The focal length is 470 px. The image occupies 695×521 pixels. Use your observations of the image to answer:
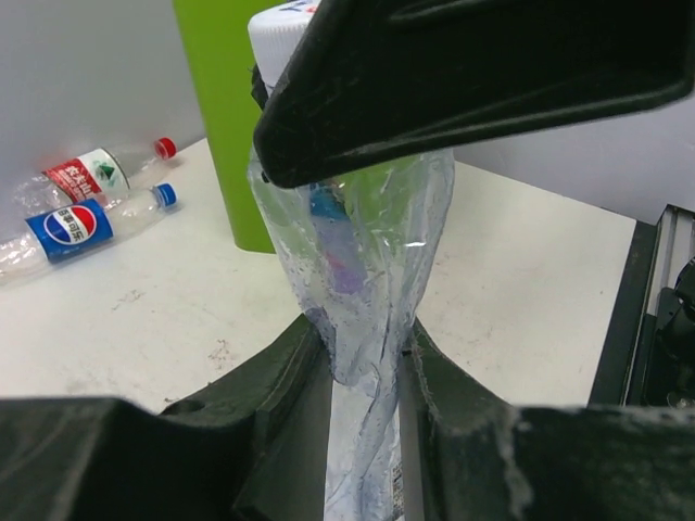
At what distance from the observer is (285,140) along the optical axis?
9.6cm

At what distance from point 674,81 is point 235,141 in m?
0.481

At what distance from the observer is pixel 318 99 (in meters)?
0.092

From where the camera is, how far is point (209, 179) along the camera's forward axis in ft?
2.444

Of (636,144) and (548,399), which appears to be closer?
(548,399)

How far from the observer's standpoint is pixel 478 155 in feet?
2.768

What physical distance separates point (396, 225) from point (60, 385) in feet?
1.552

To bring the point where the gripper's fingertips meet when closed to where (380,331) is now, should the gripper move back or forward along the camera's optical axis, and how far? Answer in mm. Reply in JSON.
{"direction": "back", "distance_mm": 22}

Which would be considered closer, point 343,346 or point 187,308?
point 343,346

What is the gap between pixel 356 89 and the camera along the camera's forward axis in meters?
0.091

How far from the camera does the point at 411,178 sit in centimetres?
11.8

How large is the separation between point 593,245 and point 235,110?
1.655 ft

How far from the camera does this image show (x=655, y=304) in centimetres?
55.1

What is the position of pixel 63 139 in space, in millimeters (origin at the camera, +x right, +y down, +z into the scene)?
(-376, -161, 647)

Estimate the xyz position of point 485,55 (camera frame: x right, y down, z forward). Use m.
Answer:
(0.025, -0.037, 0.082)

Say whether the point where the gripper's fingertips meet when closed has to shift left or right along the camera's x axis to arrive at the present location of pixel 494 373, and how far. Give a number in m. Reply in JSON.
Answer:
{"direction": "right", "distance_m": 0.149}

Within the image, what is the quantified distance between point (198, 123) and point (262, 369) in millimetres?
809

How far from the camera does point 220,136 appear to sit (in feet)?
1.675

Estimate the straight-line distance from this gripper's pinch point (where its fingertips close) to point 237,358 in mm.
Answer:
376

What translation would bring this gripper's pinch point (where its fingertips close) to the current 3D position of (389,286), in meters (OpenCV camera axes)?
(0.006, -0.012, -0.026)

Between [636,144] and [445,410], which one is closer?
[445,410]

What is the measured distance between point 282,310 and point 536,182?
1.732 feet

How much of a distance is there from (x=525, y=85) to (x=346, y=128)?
3.4 centimetres

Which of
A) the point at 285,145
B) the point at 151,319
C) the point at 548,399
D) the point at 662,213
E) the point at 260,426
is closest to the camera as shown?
the point at 260,426

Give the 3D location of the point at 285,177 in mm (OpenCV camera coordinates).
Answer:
(-13, -17, 100)

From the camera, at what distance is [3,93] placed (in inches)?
22.51

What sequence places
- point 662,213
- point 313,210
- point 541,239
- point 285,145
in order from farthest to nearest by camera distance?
point 662,213 → point 541,239 → point 313,210 → point 285,145
